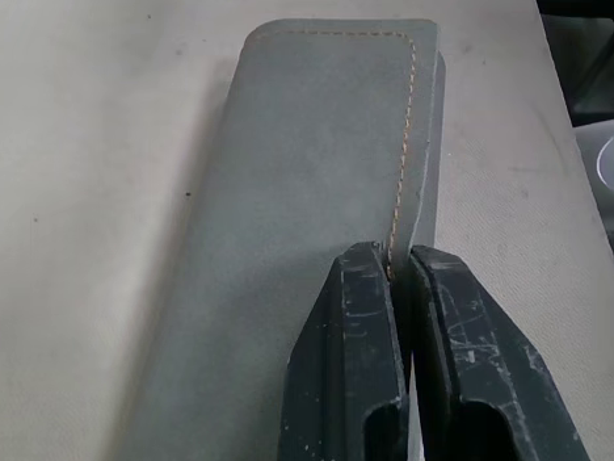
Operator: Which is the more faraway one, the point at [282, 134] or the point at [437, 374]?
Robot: The point at [282, 134].
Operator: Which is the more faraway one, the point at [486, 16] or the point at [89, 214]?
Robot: The point at [486, 16].
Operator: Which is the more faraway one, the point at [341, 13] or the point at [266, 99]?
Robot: The point at [341, 13].
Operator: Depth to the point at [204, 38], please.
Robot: Approximately 7 inches.
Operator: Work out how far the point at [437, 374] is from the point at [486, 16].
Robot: Approximately 6 inches.
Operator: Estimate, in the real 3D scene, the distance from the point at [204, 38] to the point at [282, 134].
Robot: Approximately 3 inches.
